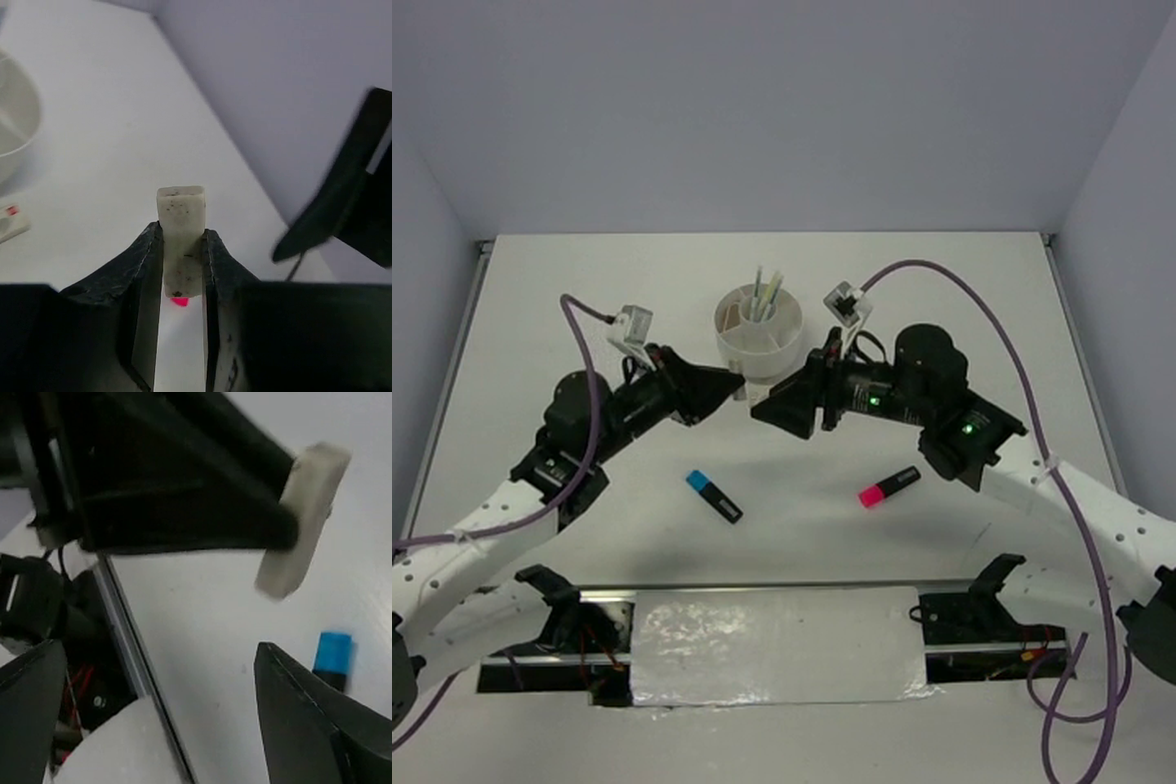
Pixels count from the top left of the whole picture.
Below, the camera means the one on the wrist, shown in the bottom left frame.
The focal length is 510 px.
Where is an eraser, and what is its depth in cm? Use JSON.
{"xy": [300, 519], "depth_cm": 16.7}
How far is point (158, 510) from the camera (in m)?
0.189
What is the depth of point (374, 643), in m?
0.394
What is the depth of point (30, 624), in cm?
46.9
